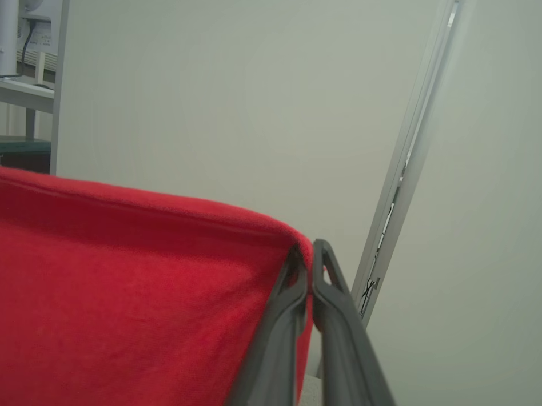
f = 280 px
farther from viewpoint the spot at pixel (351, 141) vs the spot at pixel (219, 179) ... the spot at pixel (219, 179)
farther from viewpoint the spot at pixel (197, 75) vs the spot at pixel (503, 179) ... the spot at pixel (197, 75)
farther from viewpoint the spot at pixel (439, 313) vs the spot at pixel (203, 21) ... the spot at pixel (203, 21)
